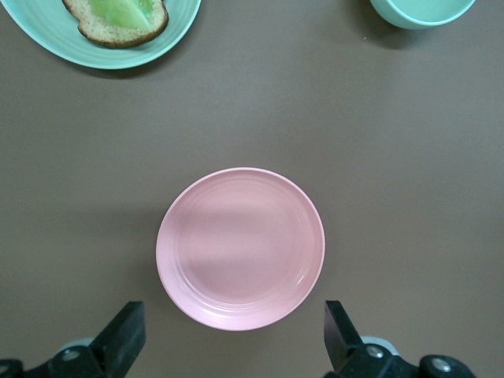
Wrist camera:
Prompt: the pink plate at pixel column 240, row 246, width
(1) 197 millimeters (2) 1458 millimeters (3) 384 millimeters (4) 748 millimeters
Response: (1) 197 millimeters

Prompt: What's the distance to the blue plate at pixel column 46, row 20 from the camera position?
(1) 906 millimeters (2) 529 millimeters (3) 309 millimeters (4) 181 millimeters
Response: (3) 309 millimeters

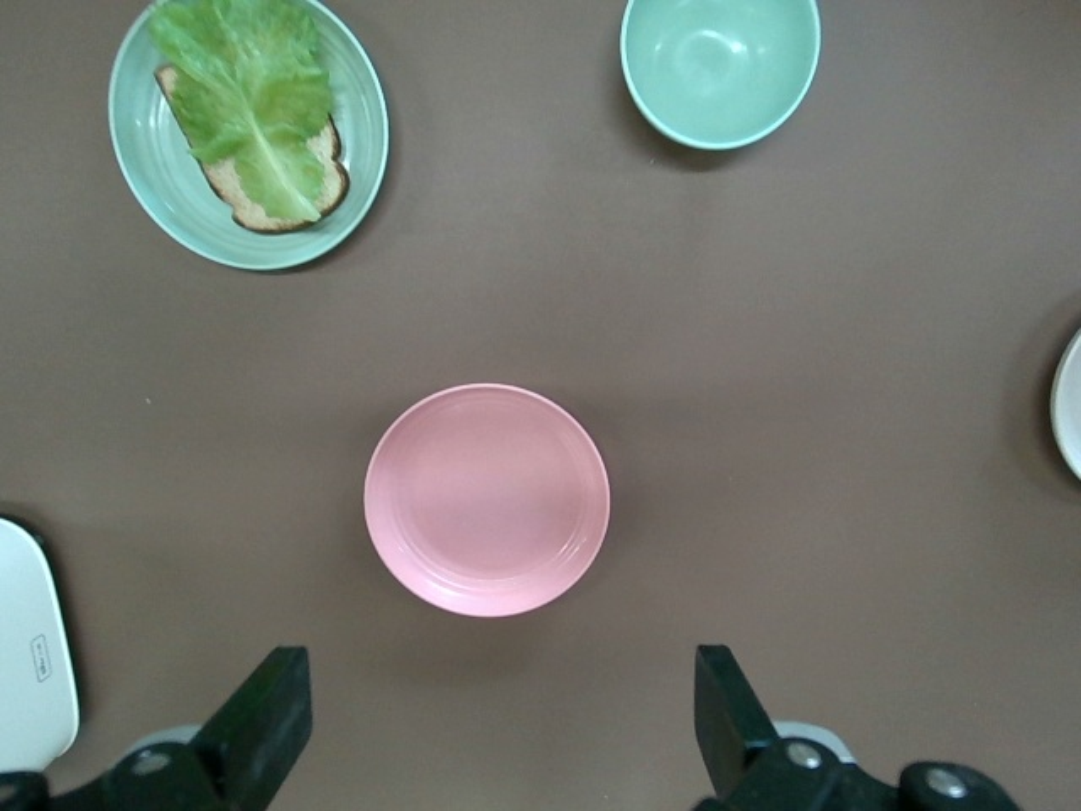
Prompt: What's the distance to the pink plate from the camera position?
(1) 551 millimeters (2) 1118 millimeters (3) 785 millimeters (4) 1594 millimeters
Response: (1) 551 millimeters

